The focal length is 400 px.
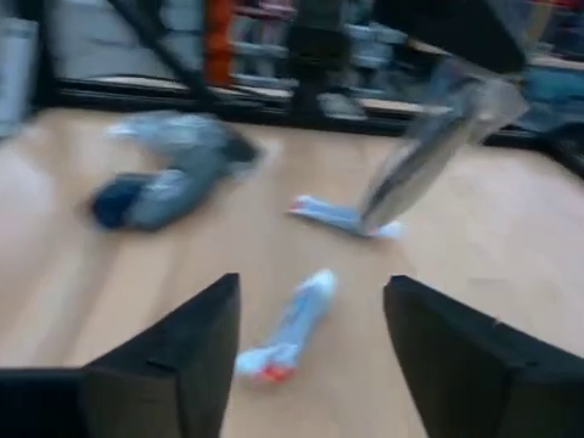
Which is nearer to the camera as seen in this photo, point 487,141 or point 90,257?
point 90,257

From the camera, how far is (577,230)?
0.423 m

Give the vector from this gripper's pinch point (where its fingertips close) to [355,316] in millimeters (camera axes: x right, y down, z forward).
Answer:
(38, 48, 169)

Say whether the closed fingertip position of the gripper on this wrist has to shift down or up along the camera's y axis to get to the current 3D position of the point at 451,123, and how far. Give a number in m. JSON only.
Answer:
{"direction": "up", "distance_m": 0.070}

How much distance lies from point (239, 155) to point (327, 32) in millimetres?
206

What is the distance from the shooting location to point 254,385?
22.2cm

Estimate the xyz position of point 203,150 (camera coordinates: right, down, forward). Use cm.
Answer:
(-8.8, -6.8, 39.5)

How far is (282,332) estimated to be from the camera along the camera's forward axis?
25.4 centimetres

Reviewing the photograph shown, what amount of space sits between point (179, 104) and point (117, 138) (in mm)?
106

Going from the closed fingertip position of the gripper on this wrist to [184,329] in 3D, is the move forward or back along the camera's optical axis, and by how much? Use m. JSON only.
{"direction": "back", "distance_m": 0.037}

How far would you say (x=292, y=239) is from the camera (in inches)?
13.62

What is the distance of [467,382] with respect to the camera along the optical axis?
7.1 cm

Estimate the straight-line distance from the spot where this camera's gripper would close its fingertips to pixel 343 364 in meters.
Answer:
0.152

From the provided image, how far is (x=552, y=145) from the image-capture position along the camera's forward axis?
0.597 meters

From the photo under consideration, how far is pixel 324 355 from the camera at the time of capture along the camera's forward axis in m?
0.246

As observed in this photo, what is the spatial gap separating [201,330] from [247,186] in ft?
1.142

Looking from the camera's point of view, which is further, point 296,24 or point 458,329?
point 296,24

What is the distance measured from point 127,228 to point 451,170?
0.393 metres

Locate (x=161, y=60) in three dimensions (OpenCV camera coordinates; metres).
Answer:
(-0.169, -0.205, 0.510)

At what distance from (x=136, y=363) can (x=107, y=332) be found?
0.670 feet

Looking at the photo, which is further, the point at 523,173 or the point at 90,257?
the point at 523,173

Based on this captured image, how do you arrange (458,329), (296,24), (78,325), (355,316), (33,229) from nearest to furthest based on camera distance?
(458,329) → (78,325) → (355,316) → (33,229) → (296,24)

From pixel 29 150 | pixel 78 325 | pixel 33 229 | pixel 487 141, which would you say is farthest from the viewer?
pixel 487 141

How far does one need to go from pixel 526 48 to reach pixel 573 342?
8.32 inches

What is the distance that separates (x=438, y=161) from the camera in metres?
0.230

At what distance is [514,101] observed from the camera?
8.14 inches

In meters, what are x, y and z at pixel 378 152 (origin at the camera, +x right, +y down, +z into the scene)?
(0.115, -0.088, 0.536)
